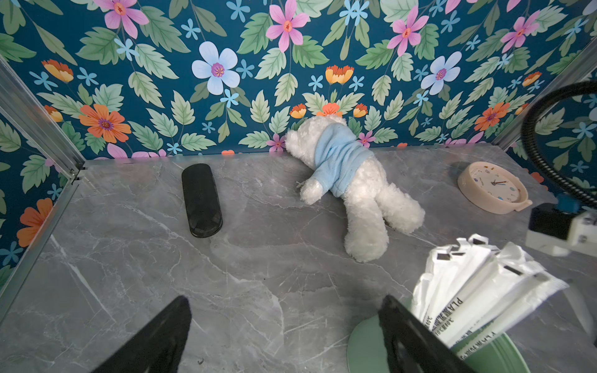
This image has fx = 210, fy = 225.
By how much should the gripper move forward to bring its tips level with the black case at (202, 200)? Answer: 27.9 centimetres
How much left-right adjustment before the fingers are lined up with the black case at (202, 200)? Answer: left 16.2 centimetres
